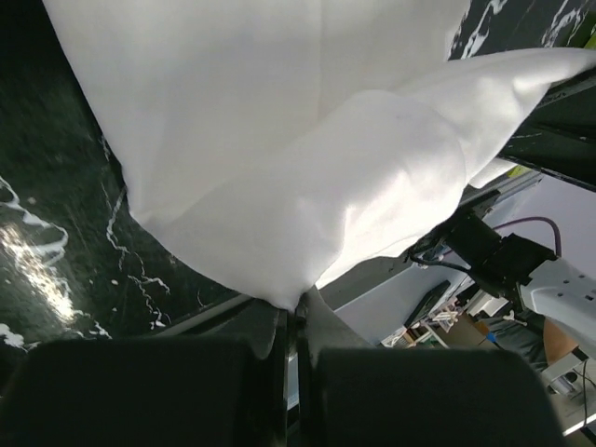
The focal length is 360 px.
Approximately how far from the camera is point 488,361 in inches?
1.28

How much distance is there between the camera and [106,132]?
0.546 ft

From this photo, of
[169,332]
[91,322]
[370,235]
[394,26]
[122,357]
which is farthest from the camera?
[169,332]

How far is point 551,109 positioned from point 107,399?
0.747 feet

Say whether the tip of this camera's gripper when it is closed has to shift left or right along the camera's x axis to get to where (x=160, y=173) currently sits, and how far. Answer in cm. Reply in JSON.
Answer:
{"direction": "left", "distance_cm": 7.3}

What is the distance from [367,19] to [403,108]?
8.7 cm

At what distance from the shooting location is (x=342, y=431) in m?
0.029

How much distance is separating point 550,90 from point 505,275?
13.93 inches

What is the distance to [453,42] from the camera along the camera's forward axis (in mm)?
268

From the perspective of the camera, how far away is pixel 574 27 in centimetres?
36.3

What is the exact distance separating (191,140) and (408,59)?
0.155 m

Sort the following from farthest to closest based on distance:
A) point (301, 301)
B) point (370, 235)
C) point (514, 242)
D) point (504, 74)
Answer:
1. point (514, 242)
2. point (504, 74)
3. point (370, 235)
4. point (301, 301)

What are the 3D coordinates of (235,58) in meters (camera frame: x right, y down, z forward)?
(-0.031, -0.082, 0.175)

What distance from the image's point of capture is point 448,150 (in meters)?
0.146

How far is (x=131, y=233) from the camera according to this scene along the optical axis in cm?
21.6

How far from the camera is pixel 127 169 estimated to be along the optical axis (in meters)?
0.183

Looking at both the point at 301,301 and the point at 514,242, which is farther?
the point at 514,242

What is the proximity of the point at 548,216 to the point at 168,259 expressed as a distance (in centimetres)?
78.6

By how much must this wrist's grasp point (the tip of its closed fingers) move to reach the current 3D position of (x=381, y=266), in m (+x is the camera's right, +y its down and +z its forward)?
(0.118, 0.037, 0.366)

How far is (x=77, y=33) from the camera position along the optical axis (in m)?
0.133

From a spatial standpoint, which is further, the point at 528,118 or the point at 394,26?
the point at 394,26

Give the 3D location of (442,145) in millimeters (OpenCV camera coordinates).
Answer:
(58, -33, 145)

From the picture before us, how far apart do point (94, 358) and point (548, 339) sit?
4.659ft

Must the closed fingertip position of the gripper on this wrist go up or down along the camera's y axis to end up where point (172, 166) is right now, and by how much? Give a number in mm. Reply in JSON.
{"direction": "up", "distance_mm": 52}

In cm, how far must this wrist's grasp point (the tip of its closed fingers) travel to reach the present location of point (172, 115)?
10.0

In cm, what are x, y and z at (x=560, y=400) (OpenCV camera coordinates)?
(65.0, 43.4, 89.5)

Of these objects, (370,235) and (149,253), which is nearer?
(370,235)
